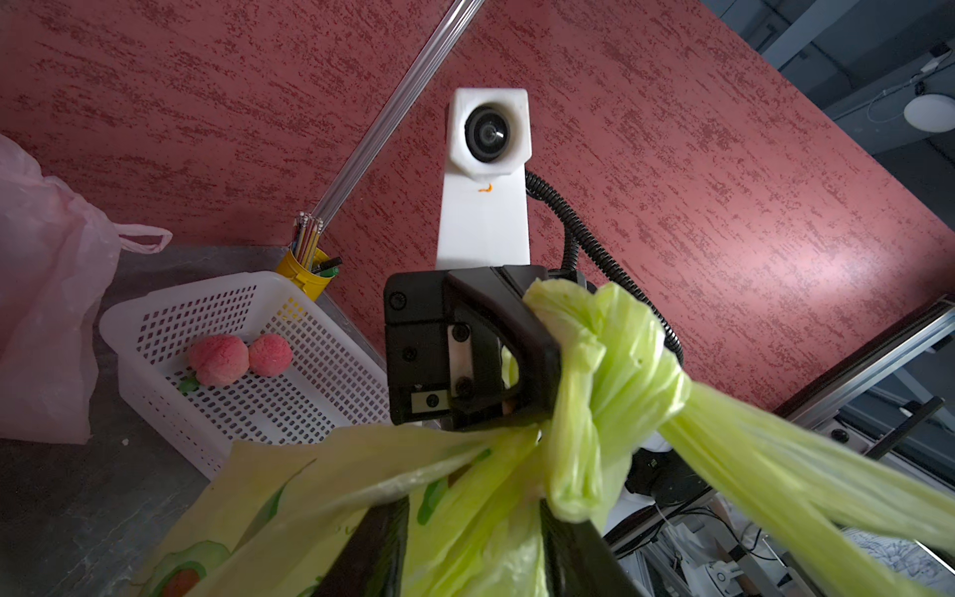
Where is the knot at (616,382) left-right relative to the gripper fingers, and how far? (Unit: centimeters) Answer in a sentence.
The arm's lateral step to align the jaws with the knot at (616,382) is 3.2 cm to the right.

